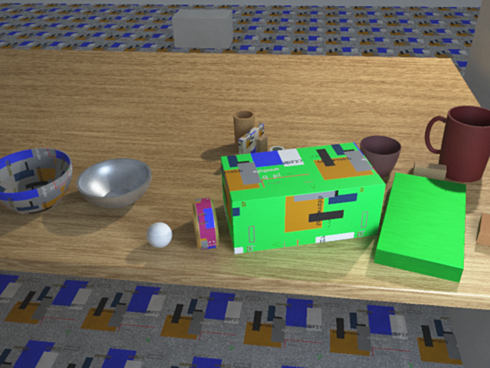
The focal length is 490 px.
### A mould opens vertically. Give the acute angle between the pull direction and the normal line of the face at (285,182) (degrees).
0

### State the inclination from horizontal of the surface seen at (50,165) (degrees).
66

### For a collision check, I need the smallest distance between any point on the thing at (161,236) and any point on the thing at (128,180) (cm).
8.5

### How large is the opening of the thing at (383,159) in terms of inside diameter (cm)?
7.9

